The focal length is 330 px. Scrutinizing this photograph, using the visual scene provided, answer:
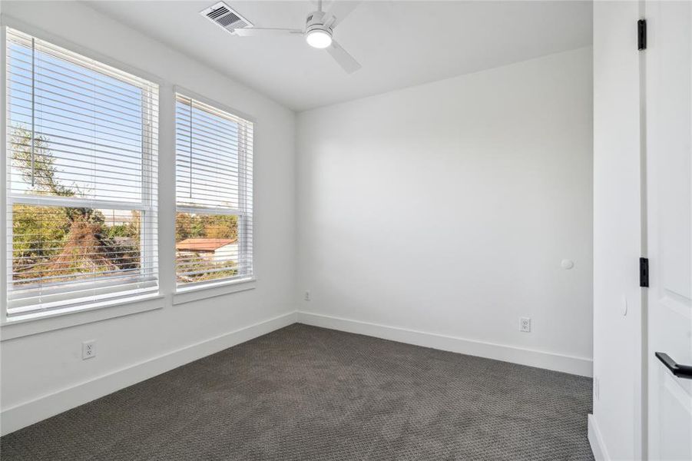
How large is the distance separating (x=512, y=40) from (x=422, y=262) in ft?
6.81

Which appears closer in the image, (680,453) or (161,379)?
(680,453)

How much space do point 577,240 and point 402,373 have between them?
1.82 m

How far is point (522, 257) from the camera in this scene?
296cm

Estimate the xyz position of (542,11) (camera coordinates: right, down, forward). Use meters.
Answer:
(1.35, -1.50, 2.28)

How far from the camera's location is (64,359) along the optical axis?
7.02ft

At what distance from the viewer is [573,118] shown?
9.05 ft

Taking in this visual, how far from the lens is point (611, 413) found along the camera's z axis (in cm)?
146

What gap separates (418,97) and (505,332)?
8.07ft

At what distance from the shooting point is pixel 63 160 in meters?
2.18

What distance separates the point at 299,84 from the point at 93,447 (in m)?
3.28

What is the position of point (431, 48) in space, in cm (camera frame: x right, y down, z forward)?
(71, -151, 275)

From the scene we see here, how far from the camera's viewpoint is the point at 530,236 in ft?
9.63

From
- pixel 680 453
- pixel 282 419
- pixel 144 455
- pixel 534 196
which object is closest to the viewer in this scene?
pixel 680 453

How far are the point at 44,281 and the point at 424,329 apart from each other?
10.2 ft

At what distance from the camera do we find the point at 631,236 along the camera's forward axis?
1199 mm

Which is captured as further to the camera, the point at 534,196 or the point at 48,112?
the point at 534,196

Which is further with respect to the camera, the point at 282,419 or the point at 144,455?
the point at 282,419

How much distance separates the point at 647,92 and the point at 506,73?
222cm

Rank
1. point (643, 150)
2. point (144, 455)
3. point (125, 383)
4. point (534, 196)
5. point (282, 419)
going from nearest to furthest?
point (643, 150) → point (144, 455) → point (282, 419) → point (125, 383) → point (534, 196)

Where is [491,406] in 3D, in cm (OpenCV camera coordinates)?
(97, 118, 222)

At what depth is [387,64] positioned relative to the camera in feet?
9.86

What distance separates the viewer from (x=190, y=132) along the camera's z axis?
9.93ft
